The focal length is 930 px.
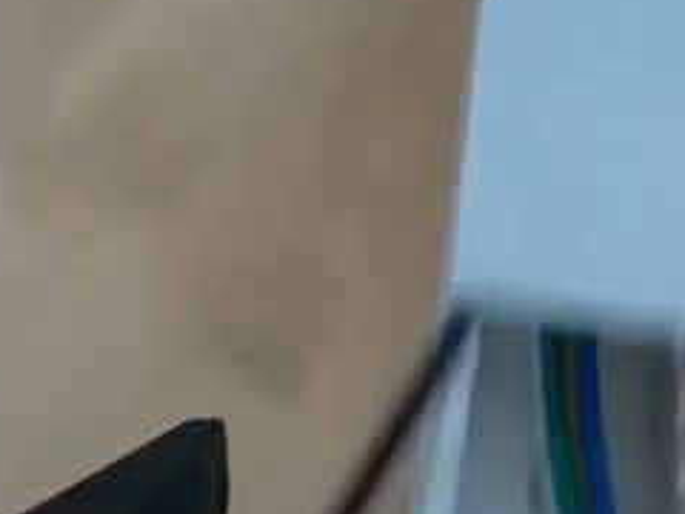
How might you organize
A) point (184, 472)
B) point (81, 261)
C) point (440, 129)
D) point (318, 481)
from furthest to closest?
point (440, 129) > point (81, 261) > point (318, 481) > point (184, 472)

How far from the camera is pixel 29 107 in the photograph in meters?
0.23

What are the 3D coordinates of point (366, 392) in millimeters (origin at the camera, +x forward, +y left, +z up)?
(189, -5, -28)

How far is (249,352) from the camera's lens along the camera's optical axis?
19.3cm

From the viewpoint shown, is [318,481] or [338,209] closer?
[318,481]

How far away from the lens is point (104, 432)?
18.1 centimetres

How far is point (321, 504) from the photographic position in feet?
0.58

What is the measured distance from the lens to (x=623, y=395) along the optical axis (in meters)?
0.19

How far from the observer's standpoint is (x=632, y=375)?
18.9cm

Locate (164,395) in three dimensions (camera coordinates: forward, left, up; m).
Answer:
(0.187, 0.035, -0.028)

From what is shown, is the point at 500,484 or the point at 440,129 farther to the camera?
the point at 440,129

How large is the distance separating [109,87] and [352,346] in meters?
0.09

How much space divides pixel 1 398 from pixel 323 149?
3.55 inches

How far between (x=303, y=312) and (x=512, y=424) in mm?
50

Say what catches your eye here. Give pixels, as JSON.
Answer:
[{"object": "cables", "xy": [577, 486]}]

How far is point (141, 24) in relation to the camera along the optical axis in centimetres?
24.2

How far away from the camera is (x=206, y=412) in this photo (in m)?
0.18

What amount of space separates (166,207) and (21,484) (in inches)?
2.68
